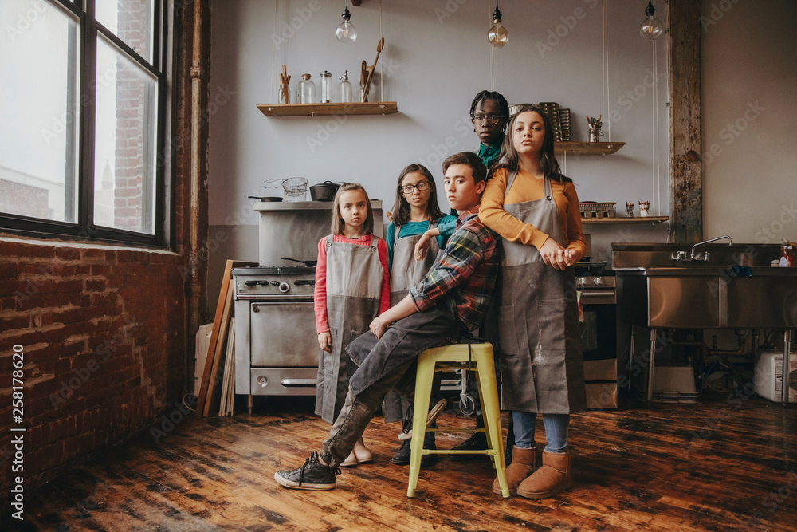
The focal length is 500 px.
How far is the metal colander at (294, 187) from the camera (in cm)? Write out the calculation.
Endpoints: (281, 185), (307, 185)
Real size ≈ 19.1 cm
Size in the image = 307 - 281 = 26 px
Distance = focal length × real size / size in the image = 500 × 19.1 / 26 = 367.3 cm
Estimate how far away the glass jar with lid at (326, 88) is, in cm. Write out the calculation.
Endpoints: (326, 70), (326, 103)
Real size ≈ 24.7 cm
Size in the image = 103 - 70 = 33 px
Distance = focal length × real size / size in the image = 500 × 24.7 / 33 = 374.2 cm
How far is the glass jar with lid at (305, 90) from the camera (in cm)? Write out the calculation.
Endpoints: (306, 73), (306, 103)
Real size ≈ 23.1 cm
Size in the image = 103 - 73 = 30 px
Distance = focal length × real size / size in the image = 500 × 23.1 / 30 = 385.0 cm
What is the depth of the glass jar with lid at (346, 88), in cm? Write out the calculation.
Endpoints: (345, 70), (345, 102)
Real size ≈ 24.1 cm
Size in the image = 102 - 70 = 32 px
Distance = focal length × real size / size in the image = 500 × 24.1 / 32 = 376.6 cm
